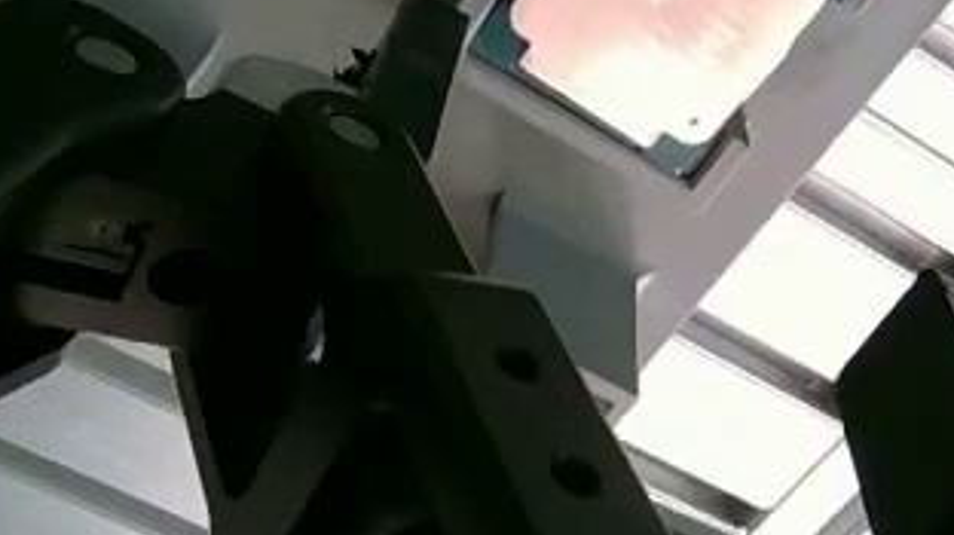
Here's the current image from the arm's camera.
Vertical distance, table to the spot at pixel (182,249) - 13 cm.
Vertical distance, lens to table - 21 cm.
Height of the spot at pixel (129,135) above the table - 12 cm.
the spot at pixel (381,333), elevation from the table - 14 cm.
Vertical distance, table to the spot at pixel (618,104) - 2 cm.
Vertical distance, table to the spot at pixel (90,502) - 0 cm.
